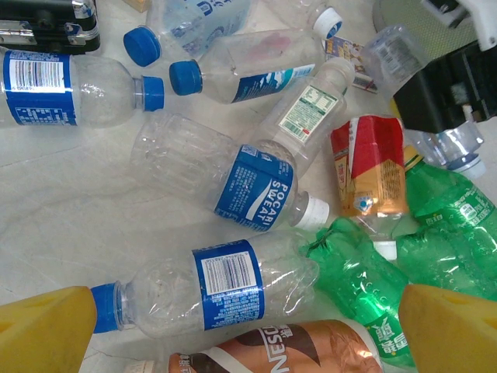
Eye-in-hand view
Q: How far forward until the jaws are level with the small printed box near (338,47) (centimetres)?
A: 35.6 centimetres
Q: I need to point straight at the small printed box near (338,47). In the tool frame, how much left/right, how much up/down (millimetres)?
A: Right 121 millimetres; up 64 millimetres
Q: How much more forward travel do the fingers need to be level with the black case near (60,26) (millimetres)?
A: 219 millimetres
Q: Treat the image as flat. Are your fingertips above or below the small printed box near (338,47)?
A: Below
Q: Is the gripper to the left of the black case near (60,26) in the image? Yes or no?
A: No
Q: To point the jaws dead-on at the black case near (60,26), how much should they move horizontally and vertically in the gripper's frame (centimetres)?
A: Left 15.4 centimetres; up 8.2 centimetres
